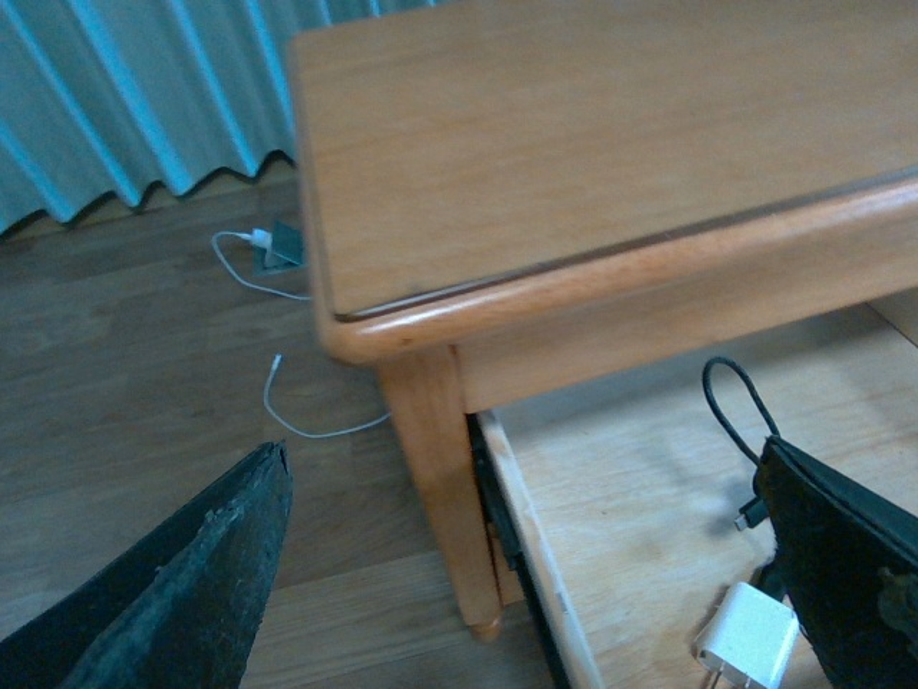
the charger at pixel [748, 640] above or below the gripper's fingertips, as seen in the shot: Below
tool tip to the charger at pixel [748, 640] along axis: 10.5 centimeters
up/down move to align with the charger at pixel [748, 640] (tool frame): Down: 21.1 centimeters
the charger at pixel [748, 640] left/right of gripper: Right
